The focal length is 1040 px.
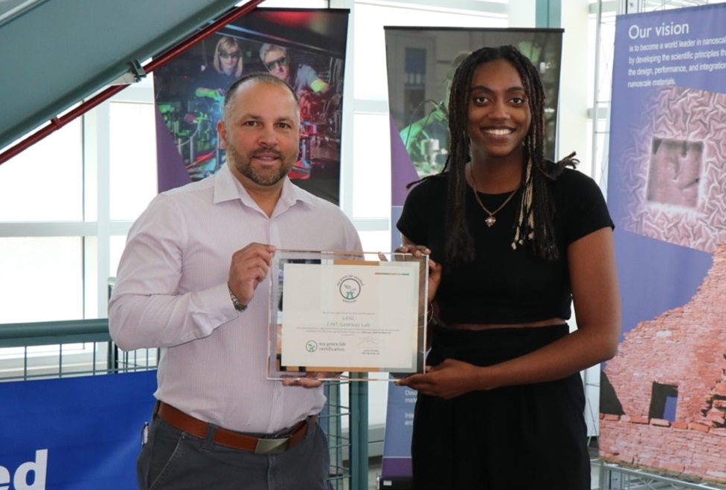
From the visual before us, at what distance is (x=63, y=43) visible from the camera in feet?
8.03

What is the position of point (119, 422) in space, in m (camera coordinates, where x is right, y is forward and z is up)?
(-0.80, 3.44, -0.58)

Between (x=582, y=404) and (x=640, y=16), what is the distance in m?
4.22

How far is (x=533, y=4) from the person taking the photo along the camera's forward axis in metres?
7.84

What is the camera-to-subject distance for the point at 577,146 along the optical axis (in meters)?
8.08

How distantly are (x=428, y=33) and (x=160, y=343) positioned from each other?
14.0 ft

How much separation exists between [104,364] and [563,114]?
3.94 meters

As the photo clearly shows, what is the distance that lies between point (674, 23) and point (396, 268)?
4.10m

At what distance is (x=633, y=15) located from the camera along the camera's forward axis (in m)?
6.08

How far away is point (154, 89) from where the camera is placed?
552cm

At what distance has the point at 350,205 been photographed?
24.2 feet

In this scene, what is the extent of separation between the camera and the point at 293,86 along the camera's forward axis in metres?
5.64

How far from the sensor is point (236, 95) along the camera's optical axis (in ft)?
8.10

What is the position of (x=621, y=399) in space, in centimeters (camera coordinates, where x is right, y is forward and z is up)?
(151, 604, -90)

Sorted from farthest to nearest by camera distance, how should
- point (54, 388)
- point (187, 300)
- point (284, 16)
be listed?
point (284, 16)
point (54, 388)
point (187, 300)

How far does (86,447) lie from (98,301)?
3278 mm

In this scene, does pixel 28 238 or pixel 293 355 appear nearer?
pixel 293 355

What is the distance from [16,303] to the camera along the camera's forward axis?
6.40 meters

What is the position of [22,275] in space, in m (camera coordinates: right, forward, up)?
(-2.08, 6.41, -0.18)

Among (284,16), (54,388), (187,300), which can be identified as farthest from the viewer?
(284,16)

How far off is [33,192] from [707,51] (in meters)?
4.06

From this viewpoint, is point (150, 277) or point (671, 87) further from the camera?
point (671, 87)

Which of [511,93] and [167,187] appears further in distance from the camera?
[167,187]
